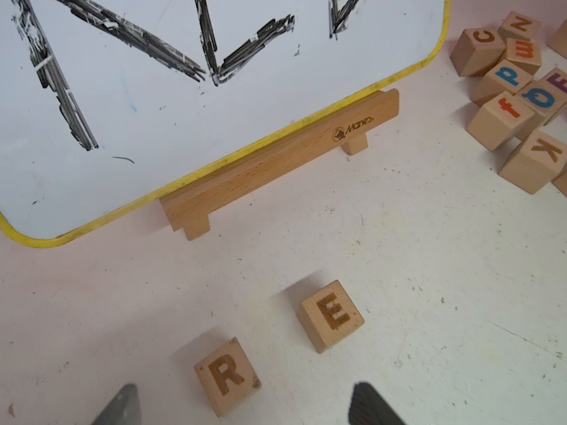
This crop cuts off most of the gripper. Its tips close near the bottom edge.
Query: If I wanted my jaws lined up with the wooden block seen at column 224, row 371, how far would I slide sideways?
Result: Left 0.4 inches
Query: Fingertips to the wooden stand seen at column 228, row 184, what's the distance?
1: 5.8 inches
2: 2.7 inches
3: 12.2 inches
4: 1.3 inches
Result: 1
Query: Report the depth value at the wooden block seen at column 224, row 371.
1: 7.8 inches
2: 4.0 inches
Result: 1
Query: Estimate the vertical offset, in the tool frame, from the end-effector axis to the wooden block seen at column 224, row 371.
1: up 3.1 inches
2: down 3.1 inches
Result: 2
